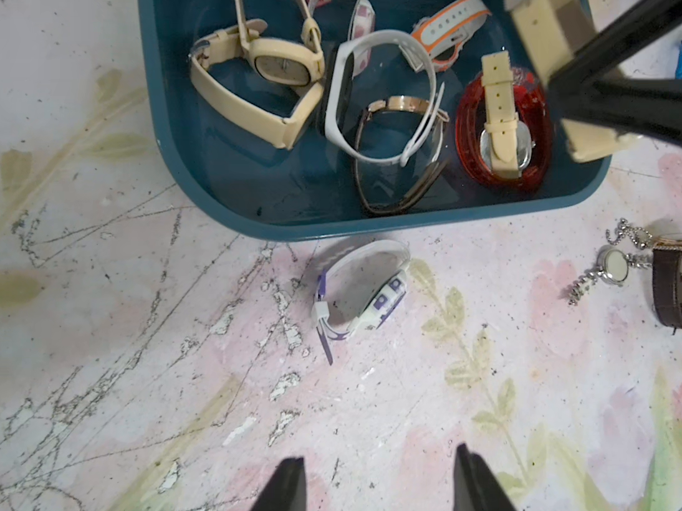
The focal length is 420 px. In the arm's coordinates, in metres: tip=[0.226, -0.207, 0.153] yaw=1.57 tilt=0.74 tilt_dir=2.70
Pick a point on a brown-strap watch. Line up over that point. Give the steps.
Brown-strap watch: at (681, 281)
Where the gripper would land: (285, 395)
Error right in the picture ≈ 0.315 m
Error up in the picture ≈ 0.066 m
Picture right, in the arm's axes = (cos(yaw), sin(yaw)) = (cos(1.57), sin(1.57)) = (0.001, 1.000)
Picture up, in the arm's axes = (-sin(yaw), cos(yaw)) = (-1.000, 0.001)
Move = error right * picture right + error up * picture up = 0.315 * (0.001, 1.000) + 0.066 * (-1.000, 0.001) = (-0.066, 0.315) m
Goal = tip + move = (0.226, -0.207) + (-0.066, 0.315) = (0.160, 0.108) m
Length of the move = sqrt((-0.066)^2 + 0.315^2) = 0.322 m
Already lined up (within 0.02 m)? 0.322 >= 0.02, so no
